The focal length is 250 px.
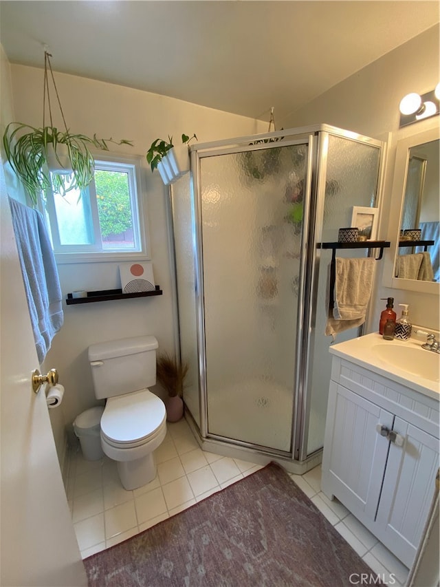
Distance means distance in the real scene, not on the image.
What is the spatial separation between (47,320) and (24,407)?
0.55 metres

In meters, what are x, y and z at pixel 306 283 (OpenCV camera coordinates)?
(0.47, -0.05, 1.34)

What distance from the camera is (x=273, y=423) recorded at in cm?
164

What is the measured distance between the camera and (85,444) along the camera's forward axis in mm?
1651

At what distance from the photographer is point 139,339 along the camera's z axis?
71.4 inches

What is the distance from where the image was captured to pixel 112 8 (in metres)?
1.04

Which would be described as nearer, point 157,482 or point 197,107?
point 157,482

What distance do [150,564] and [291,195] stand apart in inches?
75.9

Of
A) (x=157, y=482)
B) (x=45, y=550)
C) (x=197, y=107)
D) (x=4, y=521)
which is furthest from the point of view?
(x=197, y=107)

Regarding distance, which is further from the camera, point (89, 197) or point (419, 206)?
point (89, 197)

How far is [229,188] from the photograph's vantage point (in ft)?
4.78

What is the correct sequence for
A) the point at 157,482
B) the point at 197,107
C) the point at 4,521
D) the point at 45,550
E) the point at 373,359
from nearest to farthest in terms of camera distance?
the point at 4,521, the point at 45,550, the point at 373,359, the point at 157,482, the point at 197,107

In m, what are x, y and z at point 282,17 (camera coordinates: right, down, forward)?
(0.28, -1.23, 1.10)

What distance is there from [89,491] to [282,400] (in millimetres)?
1299

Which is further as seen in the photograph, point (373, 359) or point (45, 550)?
point (373, 359)

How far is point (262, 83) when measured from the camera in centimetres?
156

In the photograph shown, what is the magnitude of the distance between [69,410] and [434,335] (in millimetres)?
2334

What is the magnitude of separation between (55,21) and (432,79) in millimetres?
1785

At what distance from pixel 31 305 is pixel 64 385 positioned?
1.02m

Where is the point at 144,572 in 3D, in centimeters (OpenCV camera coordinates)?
(-34, 126, 111)

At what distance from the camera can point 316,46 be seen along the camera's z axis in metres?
1.27

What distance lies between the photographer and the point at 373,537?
47.7 inches

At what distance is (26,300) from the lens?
809mm
